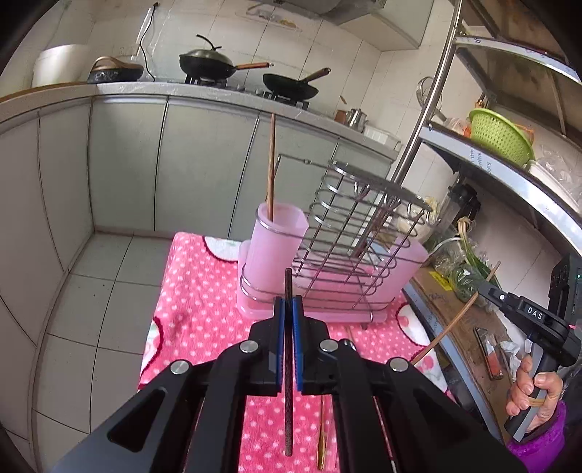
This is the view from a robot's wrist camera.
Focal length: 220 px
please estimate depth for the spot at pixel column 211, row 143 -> roughly 84.1 centimeters
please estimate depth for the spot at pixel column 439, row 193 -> roughly 85.1 centimeters
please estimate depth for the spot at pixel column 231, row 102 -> roughly 74.6 centimeters
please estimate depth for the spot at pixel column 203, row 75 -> roughly 81.4 centimeters
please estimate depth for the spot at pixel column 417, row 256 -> roughly 30.5 centimeters
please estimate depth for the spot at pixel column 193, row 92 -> roughly 67.3 centimeters
